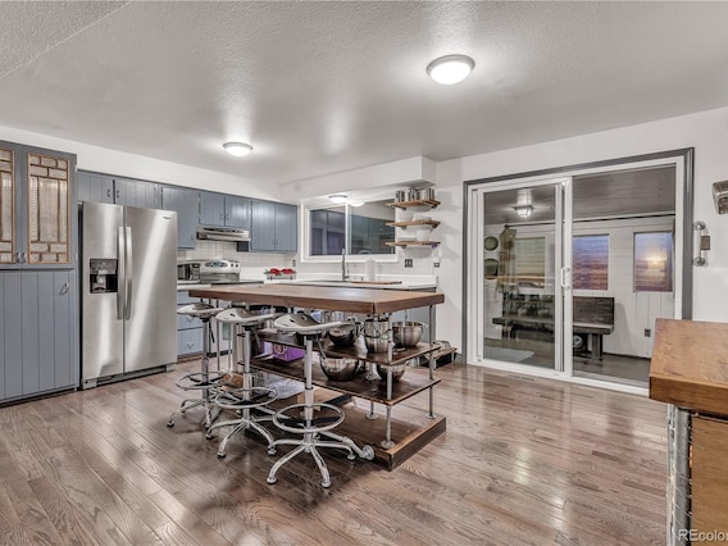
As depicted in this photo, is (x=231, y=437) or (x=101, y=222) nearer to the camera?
(x=231, y=437)

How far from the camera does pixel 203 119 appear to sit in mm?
3349

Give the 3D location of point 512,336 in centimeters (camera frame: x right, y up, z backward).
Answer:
(177, -76, -476)

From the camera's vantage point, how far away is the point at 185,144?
4009 mm

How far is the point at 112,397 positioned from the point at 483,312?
3.84 m

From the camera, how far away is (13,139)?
351cm

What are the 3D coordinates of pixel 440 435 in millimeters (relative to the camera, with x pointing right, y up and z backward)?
(512, -1096, -2666)

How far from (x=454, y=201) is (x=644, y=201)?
8.33ft

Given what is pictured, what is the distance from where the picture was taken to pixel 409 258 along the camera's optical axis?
5.09 m

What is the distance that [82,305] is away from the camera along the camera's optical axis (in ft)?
11.7

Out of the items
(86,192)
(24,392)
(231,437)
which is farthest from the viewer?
(86,192)

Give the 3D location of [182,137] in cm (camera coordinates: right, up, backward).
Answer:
(-180, 134, -381)

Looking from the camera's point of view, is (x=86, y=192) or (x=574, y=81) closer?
(x=574, y=81)

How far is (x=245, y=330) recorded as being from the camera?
8.31 ft

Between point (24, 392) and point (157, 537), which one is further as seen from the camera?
point (24, 392)

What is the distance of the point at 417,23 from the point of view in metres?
2.06

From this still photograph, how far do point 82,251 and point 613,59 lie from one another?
4437 mm

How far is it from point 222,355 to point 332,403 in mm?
2495

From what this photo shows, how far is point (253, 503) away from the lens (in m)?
1.87

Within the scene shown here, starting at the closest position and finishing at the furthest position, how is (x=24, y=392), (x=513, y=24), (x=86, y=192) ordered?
(x=513, y=24)
(x=24, y=392)
(x=86, y=192)

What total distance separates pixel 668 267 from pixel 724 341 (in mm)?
5287

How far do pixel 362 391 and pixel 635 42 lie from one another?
2.55 m

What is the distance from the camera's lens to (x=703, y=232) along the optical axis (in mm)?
3277
